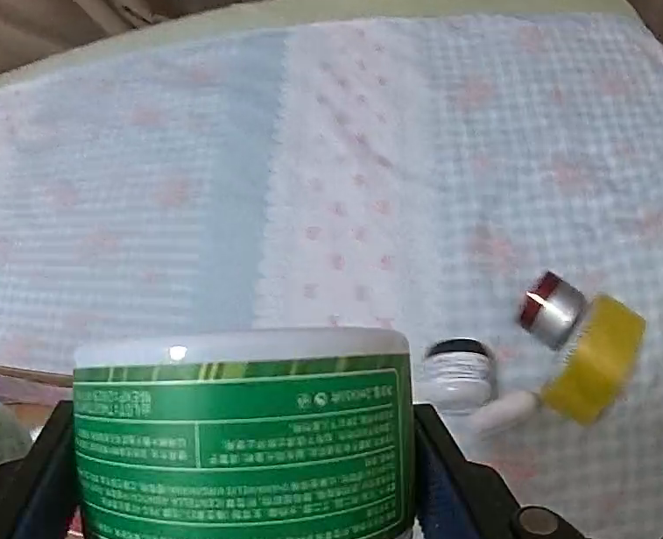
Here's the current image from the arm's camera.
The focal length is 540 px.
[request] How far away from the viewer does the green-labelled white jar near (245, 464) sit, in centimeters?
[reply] 7.5 centimeters
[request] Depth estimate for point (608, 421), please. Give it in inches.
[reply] 15.1 inches
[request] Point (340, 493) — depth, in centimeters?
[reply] 8.0 centimeters
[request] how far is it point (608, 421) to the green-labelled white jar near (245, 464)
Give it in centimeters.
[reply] 40.2 centimeters
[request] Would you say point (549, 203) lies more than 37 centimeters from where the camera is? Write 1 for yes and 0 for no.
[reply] 1
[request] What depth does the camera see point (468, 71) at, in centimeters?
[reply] 58.8 centimeters
